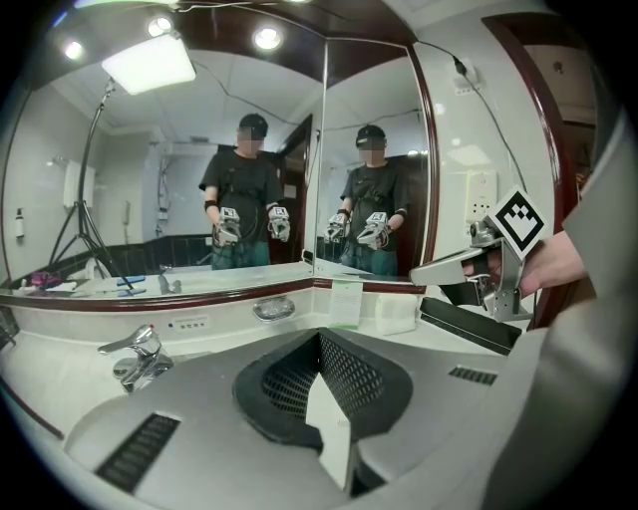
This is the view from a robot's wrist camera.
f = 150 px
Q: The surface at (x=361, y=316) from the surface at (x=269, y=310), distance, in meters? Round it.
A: 0.30 m
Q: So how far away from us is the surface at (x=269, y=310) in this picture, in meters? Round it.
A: 0.37 m
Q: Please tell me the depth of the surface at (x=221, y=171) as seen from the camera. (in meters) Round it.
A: 0.77 m
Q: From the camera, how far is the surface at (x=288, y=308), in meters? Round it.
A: 0.38 m
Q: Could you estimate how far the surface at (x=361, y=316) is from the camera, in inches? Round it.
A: 19 in
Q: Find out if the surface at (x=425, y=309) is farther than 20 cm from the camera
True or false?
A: True
